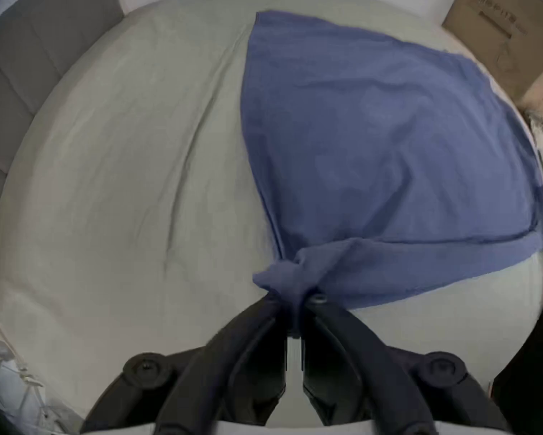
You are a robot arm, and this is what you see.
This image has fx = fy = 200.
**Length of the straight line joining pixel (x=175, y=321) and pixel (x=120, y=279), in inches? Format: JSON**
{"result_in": 2.2}

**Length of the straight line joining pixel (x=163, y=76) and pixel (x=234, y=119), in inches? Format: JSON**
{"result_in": 5.5}

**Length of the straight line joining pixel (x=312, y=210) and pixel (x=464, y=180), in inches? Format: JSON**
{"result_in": 7.8}

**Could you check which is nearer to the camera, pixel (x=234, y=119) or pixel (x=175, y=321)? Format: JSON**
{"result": "pixel (x=175, y=321)"}

